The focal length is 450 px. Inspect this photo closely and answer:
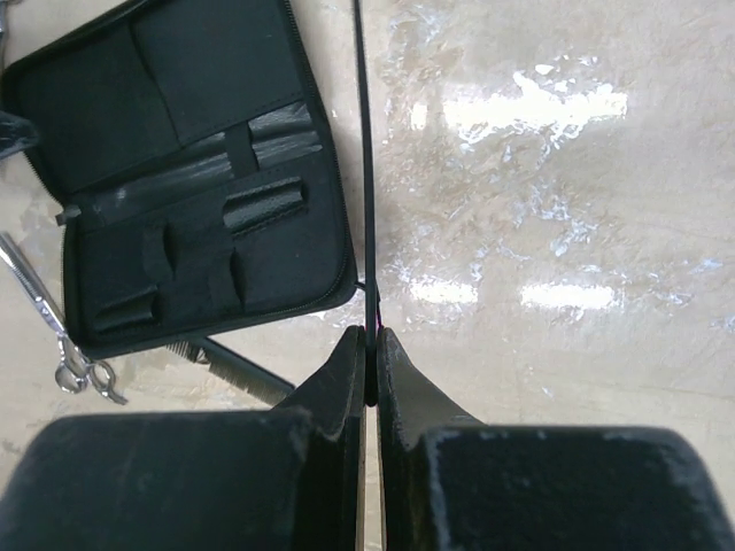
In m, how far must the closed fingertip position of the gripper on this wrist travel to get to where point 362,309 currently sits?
0.152

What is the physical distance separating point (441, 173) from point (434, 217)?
2.6 cm

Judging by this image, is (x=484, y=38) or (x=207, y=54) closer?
(x=484, y=38)

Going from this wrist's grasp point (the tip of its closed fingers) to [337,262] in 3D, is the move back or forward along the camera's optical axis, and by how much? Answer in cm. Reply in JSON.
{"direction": "forward", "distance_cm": 11.7}

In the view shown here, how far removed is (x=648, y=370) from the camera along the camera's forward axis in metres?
0.267

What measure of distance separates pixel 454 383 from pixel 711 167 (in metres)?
0.189

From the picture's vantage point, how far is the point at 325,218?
0.887ft

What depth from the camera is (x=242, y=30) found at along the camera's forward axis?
0.844ft

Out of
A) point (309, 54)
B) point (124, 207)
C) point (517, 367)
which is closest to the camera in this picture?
point (309, 54)

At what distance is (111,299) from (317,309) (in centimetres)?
16.8

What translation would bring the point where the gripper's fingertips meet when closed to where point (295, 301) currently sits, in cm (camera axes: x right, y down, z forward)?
(-4.7, -0.7, 12.2)

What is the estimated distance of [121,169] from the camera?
305mm

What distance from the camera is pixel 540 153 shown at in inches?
9.77

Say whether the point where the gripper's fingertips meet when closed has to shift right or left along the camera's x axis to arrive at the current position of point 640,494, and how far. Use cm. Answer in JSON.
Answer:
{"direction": "right", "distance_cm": 1.9}

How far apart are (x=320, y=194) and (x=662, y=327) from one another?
0.213 meters

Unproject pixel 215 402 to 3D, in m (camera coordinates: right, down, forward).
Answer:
(-0.128, 0.095, 0.356)

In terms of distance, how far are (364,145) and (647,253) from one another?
0.565 feet

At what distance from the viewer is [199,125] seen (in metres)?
0.282

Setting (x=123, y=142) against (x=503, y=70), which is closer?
(x=503, y=70)

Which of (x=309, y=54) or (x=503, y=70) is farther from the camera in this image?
(x=309, y=54)

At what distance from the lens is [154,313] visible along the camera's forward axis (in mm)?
305

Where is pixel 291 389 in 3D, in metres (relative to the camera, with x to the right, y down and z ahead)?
(-0.063, 0.079, 0.333)

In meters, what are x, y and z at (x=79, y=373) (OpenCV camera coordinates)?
(-0.254, 0.078, 0.383)

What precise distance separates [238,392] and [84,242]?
0.158m

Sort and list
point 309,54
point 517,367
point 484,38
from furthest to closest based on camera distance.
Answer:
point 517,367
point 309,54
point 484,38

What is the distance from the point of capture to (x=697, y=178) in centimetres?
23.3

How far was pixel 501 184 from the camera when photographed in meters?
0.258
